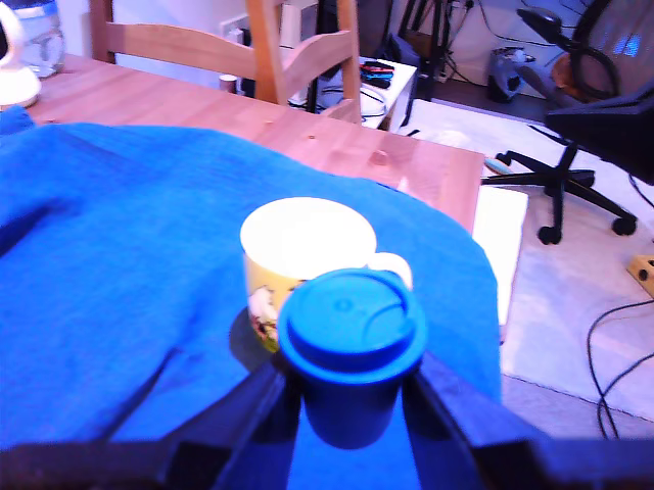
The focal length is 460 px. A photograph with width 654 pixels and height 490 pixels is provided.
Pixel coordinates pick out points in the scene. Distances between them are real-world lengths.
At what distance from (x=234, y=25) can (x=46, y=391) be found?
126.7 cm

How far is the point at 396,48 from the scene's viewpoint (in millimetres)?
2225

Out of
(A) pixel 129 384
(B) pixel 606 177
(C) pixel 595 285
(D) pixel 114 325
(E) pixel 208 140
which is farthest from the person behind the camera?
(B) pixel 606 177

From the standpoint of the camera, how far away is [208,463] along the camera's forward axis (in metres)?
0.06

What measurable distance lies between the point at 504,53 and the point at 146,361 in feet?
10.37

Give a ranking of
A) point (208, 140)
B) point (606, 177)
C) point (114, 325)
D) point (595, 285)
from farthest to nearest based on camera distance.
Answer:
point (606, 177), point (595, 285), point (208, 140), point (114, 325)

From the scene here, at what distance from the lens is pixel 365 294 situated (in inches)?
4.24

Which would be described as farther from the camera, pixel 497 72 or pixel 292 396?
pixel 497 72

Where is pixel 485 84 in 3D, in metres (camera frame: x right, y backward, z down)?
(1.040, -3.096, -1.103)

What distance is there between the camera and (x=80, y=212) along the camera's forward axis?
39.0 cm

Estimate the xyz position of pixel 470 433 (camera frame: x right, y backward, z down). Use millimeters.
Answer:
(23, -77, 31)

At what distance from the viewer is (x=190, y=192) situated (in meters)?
0.43

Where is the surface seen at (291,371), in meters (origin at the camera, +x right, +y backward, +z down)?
(-0.009, -0.107, 0.028)

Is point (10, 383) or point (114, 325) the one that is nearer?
point (10, 383)

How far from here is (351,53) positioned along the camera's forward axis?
3.019 ft

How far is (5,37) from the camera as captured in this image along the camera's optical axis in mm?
498

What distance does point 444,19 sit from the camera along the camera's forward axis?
2.88 meters

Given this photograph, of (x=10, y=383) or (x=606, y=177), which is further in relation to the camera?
(x=606, y=177)

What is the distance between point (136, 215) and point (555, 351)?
1.25m

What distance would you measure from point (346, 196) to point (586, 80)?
1.43 m

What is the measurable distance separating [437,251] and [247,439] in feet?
1.06

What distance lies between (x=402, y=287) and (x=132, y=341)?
0.23 m

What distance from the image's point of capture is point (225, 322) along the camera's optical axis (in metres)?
0.32
